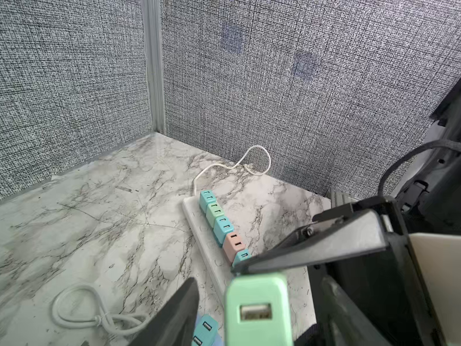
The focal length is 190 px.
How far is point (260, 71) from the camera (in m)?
0.601
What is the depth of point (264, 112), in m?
0.653
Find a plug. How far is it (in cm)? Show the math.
Location: (255, 308)
Opposite edges: (224, 309), (289, 309)
Span in pixels = 289 - 224 = 65 px
Real span ≈ 2.5 cm
Depth = focal length · real span / span in pixels = 190 · 2.5 / 65 = 7.3 cm
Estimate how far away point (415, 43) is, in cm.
47.8
